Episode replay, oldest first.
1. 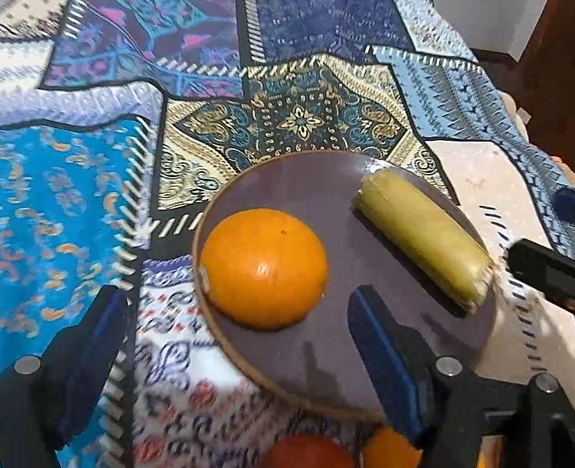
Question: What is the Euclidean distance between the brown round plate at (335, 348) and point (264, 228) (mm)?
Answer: Approx. 79 mm

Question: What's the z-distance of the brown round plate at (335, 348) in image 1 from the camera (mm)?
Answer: Approx. 196 mm

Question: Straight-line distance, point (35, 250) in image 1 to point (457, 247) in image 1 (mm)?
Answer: Approx. 253 mm

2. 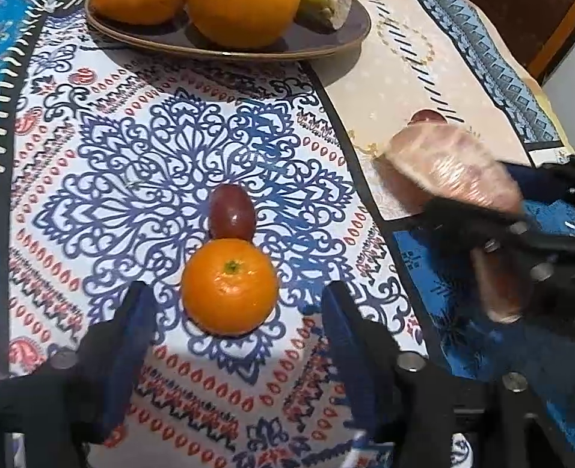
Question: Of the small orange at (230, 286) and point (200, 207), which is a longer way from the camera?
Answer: Point (200, 207)

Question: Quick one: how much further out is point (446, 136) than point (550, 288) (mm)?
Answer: Approx. 72 mm

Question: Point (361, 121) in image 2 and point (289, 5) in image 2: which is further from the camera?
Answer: Point (361, 121) in image 2

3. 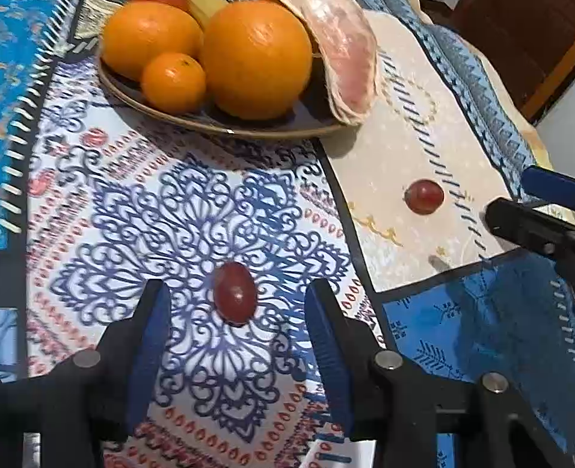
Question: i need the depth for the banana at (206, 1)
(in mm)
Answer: Approx. 230 mm

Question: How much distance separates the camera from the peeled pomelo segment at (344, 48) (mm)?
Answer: Approx. 190 mm

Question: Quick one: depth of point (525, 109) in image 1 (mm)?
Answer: Approx. 1581 mm

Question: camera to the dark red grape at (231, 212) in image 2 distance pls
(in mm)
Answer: Approx. 141 mm

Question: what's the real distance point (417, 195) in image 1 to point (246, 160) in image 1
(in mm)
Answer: Approx. 129 mm

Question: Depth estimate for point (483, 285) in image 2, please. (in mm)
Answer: Approx. 147 mm

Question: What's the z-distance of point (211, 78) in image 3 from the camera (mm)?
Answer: Approx. 171 mm

